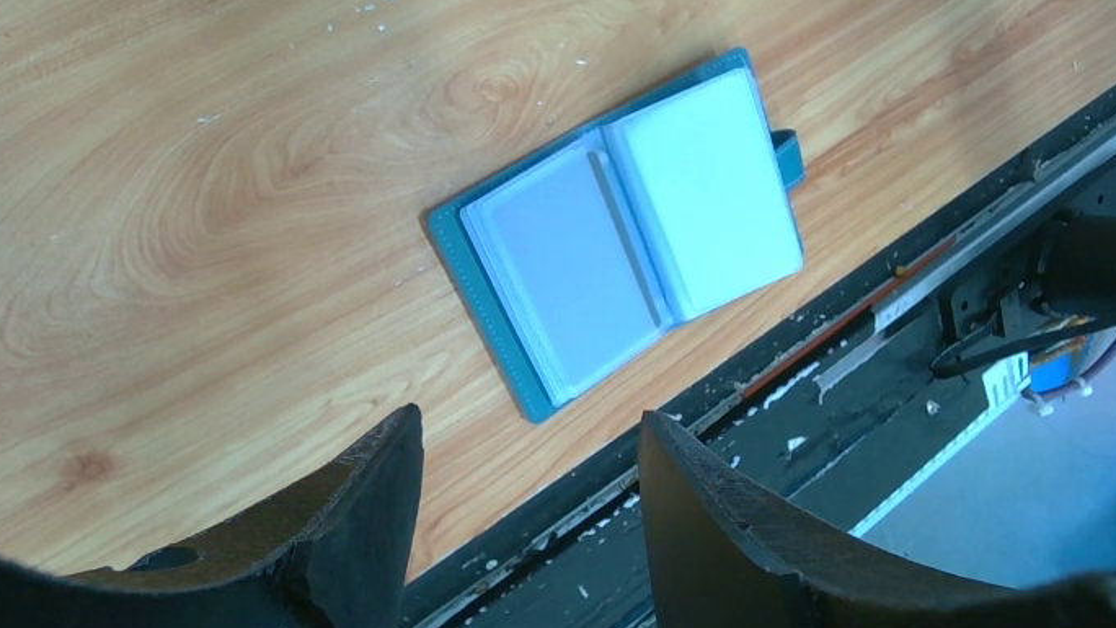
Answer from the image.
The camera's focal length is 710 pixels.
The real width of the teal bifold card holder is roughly ten centimetres.
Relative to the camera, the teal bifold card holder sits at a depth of thirty centimetres.
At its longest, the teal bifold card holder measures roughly sixteen centimetres.
